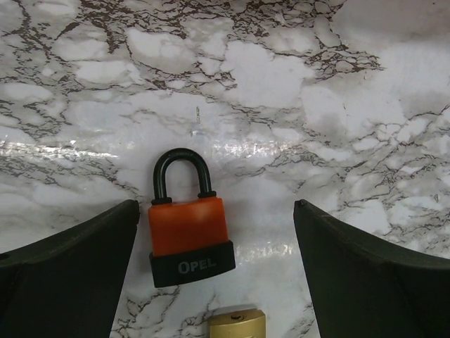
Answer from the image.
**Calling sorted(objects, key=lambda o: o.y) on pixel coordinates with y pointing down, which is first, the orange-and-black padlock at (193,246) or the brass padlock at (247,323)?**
The orange-and-black padlock

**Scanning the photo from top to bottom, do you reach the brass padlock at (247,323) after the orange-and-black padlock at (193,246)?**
Yes

